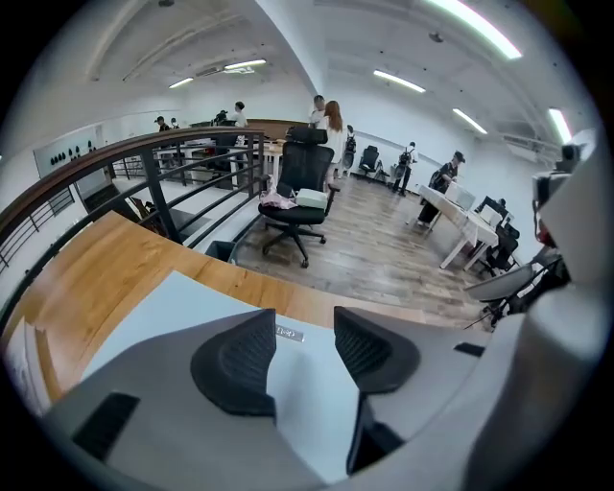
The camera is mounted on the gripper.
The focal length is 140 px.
The depth of the small label at (290, 332) is 13.4 centimetres.
Checking the surface at (223, 128) against the surface at (248, 144), the farther from the camera turns out to be the surface at (248, 144).
The distance between the lens and the surface at (222, 279) is 22.4 centimetres.
In this image, the depth of the surface at (359, 225) is roughly 198.9 centimetres.
As for the surface at (219, 280) and the surface at (276, 226), the farther away is the surface at (276, 226).
The distance from the camera to the surface at (372, 172) comes out to 434.8 centimetres.
